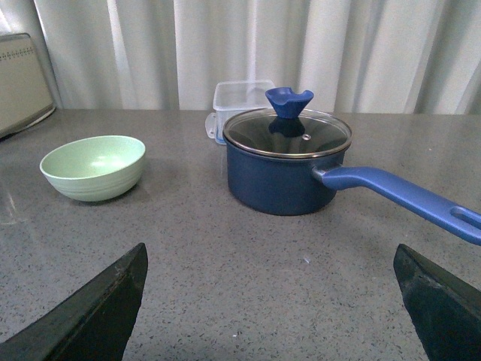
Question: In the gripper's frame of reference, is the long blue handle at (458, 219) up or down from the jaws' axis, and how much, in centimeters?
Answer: Down by 6.9 cm.

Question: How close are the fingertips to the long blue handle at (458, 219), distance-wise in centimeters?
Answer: 20.6 cm.

